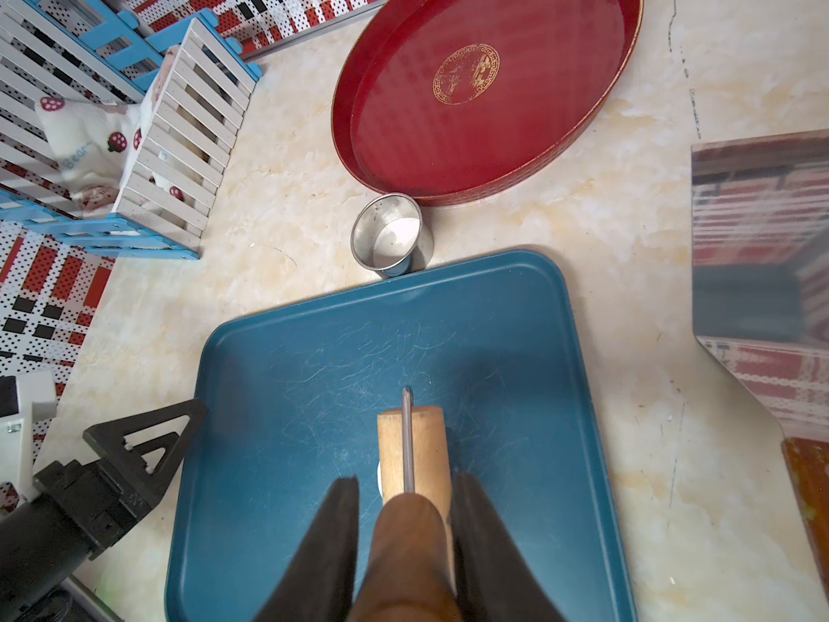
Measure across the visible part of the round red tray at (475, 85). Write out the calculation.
Real size ≈ 28.4 cm
Opposite edges: (333, 102), (602, 102)
Size in pixels = 602 − 333 = 269 px
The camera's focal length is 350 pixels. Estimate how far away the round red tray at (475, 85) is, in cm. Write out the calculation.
Depth = focal length × real size ÷ size in pixels = 350 × 28.4 ÷ 269 = 37.0 cm
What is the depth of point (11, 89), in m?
0.501
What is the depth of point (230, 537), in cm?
32.1
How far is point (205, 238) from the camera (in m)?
0.487
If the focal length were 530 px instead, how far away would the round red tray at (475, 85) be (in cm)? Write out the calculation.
Depth = focal length × real size ÷ size in pixels = 530 × 28.4 ÷ 269 = 56.0 cm
